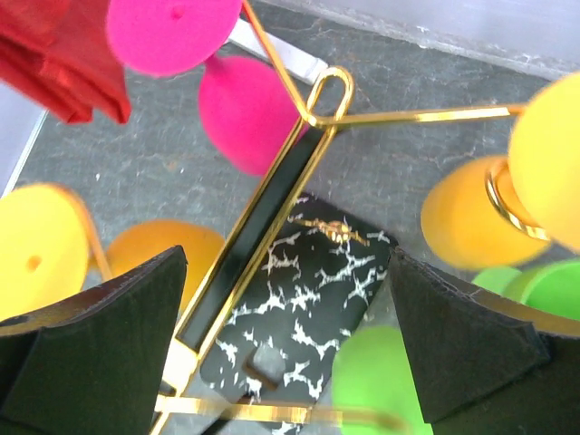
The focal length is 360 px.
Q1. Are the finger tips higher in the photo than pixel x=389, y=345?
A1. Yes.

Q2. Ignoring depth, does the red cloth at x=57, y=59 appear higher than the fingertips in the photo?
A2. Yes.

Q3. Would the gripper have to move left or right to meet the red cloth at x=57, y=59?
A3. Left.

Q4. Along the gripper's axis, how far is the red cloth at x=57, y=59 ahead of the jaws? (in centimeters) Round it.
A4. About 17 centimeters.

